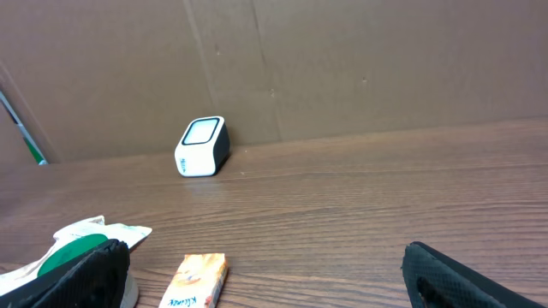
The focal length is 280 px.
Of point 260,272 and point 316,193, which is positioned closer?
point 260,272

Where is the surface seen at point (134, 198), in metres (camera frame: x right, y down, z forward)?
(-0.273, 0.092, 0.553)

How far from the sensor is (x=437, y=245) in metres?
0.31

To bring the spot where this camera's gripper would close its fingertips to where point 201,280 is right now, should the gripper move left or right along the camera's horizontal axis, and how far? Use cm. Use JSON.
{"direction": "left", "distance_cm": 7.5}

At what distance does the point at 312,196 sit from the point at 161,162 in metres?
0.43

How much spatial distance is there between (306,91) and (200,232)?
36.3cm

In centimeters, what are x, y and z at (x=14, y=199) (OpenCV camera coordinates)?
(-62.9, 11.5, 67.4)

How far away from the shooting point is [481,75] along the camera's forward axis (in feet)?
1.68

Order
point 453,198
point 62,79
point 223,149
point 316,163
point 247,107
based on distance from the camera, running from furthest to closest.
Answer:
point 62,79, point 247,107, point 223,149, point 316,163, point 453,198

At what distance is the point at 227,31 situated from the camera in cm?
58.3

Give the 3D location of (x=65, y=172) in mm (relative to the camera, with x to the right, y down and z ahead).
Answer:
(-587, 56, 784)

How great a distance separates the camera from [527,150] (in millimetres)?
435

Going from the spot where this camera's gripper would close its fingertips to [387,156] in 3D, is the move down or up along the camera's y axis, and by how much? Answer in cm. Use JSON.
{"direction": "up", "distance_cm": 2.9}

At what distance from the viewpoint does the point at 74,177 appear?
72.7 centimetres

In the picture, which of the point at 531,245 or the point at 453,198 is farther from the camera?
the point at 453,198

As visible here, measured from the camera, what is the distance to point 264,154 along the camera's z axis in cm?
62.1

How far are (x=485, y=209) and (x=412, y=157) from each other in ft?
0.51

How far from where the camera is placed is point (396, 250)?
1.031 feet

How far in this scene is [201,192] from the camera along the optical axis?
52.0 cm

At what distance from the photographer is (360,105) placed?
0.59m

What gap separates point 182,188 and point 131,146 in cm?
34.8

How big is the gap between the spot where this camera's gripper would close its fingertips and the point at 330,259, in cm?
25.3

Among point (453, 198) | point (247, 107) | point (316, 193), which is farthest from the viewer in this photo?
point (247, 107)

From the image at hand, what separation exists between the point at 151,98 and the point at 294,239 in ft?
1.78

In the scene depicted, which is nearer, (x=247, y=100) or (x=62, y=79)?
(x=247, y=100)

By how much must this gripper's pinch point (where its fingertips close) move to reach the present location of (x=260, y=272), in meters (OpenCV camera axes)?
(-0.012, 0.106, 0.230)

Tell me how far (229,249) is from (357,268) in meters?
0.17
